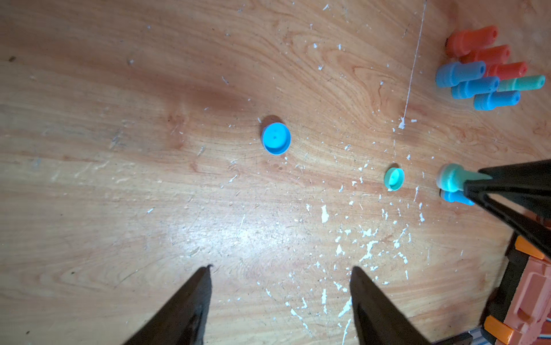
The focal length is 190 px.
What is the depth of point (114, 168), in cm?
13.7
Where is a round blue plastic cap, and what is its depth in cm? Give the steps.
Location: (276, 134)
Opposite edges: (269, 125), (283, 153)
Size in the image = √((283 - 269)² + (153 - 125)²) = 31 px
Real size ≈ 2.7 cm
Depth = focal length × real size / size in the image = 190 × 2.7 / 31 = 16.5 cm
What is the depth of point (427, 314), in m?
0.352
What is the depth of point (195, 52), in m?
0.141
